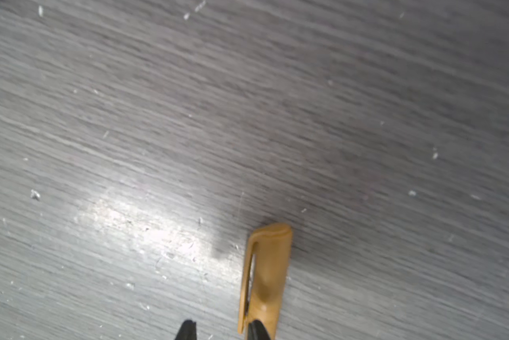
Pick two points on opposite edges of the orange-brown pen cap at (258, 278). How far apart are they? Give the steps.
Real span ≈ 1.8 cm
Edge pixels: (242, 275), (285, 283)
Apparent span = √((285 − 242)² + (283 − 275)²) = 44 px
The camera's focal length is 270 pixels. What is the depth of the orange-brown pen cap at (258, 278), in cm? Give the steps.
Distance = focal length × real span ÷ apparent span = 270 × 1.8 ÷ 44 = 11.0 cm
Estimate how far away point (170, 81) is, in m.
0.100
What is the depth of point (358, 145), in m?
0.098
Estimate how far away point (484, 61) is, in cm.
8.5
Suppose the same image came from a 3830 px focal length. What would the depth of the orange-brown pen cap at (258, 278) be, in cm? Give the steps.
Distance = focal length × real span ÷ apparent span = 3830 × 1.8 ÷ 44 = 156.7 cm
